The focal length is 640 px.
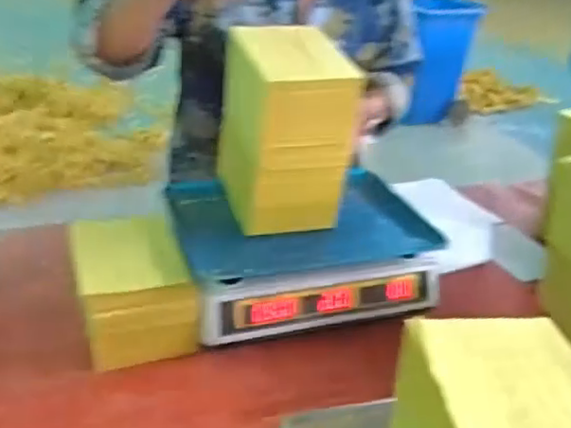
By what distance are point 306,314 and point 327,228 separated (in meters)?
0.13

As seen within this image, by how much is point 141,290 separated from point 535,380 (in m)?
0.41

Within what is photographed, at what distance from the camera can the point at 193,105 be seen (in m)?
1.08

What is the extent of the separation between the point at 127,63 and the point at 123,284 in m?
0.43

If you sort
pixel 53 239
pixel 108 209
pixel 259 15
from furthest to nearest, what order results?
pixel 108 209, pixel 259 15, pixel 53 239

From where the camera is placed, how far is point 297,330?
2.486 ft

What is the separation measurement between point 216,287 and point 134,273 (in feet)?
0.30

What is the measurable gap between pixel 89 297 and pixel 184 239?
140mm

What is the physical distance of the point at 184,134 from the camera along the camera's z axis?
1.11 metres

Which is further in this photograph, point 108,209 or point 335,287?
point 108,209

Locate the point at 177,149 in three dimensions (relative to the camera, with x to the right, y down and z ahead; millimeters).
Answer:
(-195, -117, 1151)

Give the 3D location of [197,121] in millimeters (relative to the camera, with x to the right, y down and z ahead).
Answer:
(-150, -158, 1089)

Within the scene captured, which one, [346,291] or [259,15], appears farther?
[259,15]

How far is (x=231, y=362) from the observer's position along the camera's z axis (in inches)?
28.01

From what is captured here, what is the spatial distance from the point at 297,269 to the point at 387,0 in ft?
1.92

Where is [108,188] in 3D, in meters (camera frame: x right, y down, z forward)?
(-0.796, -0.113, 2.870)

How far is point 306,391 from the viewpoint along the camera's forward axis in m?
0.67

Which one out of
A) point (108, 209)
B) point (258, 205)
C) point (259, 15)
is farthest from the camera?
point (108, 209)

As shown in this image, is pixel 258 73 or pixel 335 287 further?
pixel 335 287

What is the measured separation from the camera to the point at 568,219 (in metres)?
0.78

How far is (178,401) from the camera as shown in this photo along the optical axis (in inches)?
26.31

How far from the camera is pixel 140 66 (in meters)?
0.96

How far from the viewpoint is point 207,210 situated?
0.85 meters
